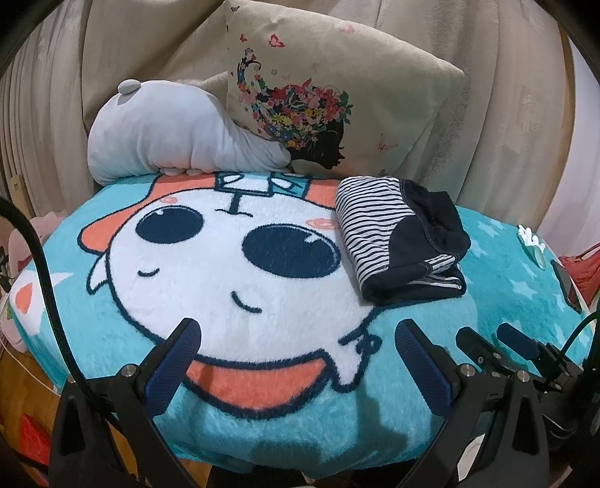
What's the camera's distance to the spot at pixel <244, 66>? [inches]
10.1
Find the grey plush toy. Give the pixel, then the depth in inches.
<176, 131>, 11.9 inches
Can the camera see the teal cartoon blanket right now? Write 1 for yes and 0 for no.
1
